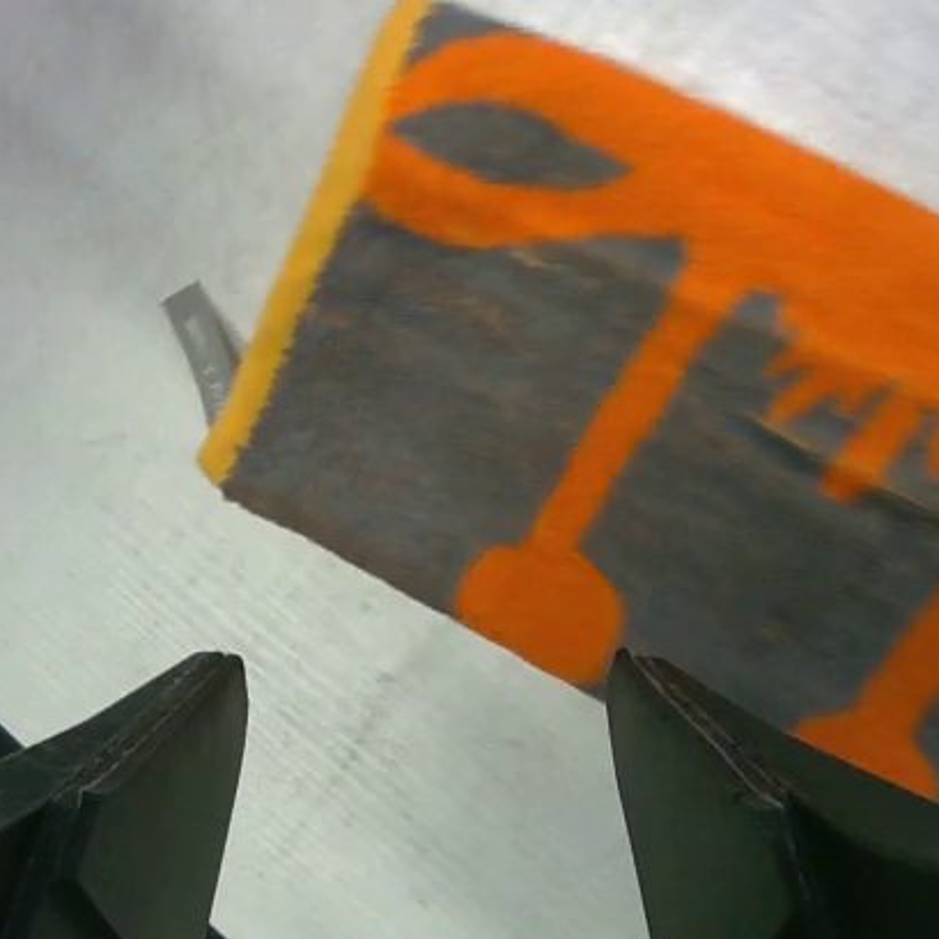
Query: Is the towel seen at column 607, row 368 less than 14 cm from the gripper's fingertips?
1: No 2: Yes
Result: 2
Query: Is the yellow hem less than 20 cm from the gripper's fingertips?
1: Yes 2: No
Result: 1
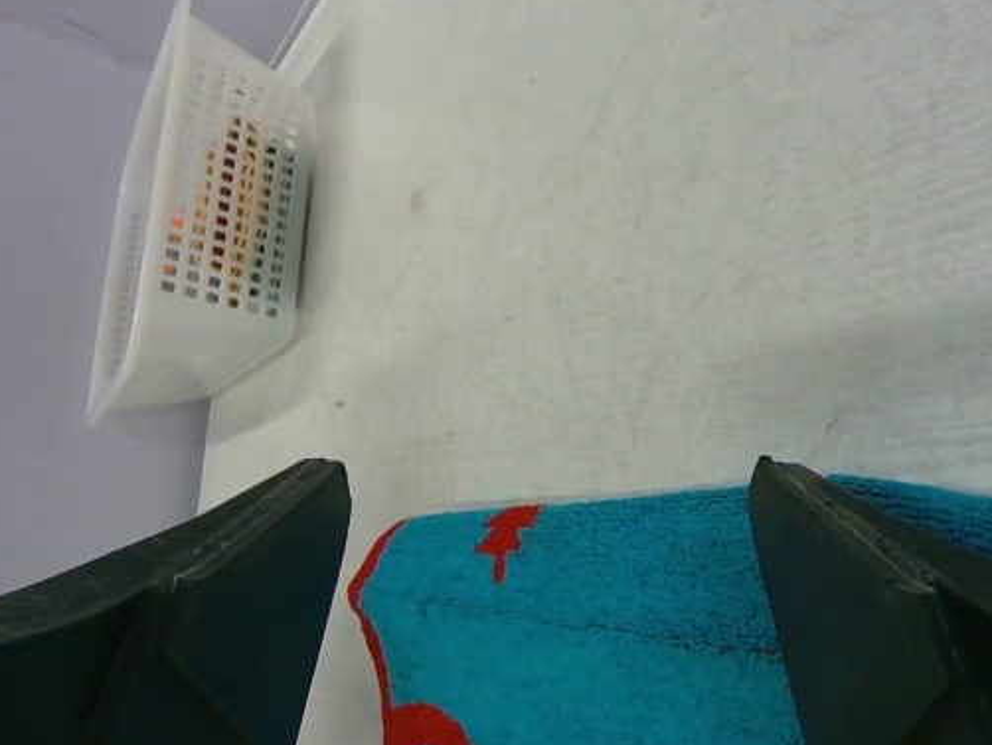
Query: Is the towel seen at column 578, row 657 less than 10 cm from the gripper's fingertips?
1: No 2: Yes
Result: 2
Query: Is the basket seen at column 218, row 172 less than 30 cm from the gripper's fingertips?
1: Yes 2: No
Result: 2
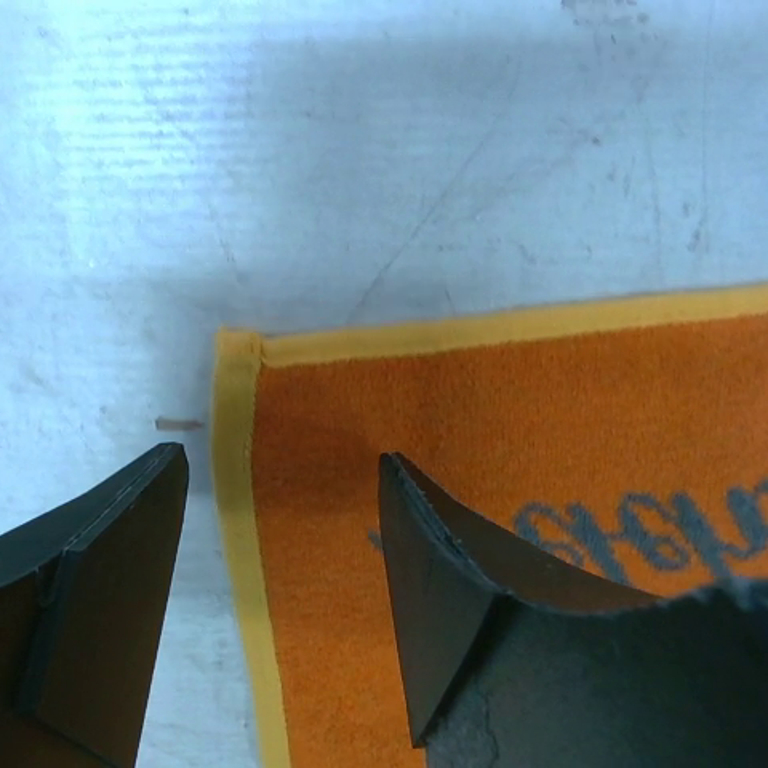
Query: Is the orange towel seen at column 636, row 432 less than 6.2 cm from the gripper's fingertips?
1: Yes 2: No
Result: 2
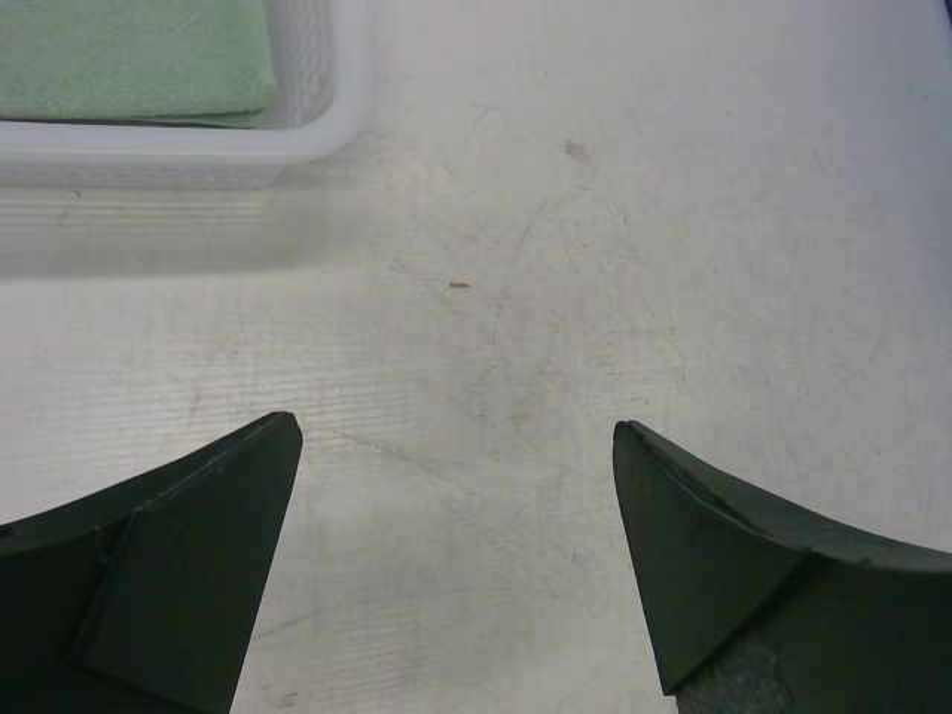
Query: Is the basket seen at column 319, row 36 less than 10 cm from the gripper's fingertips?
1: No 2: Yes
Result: 1
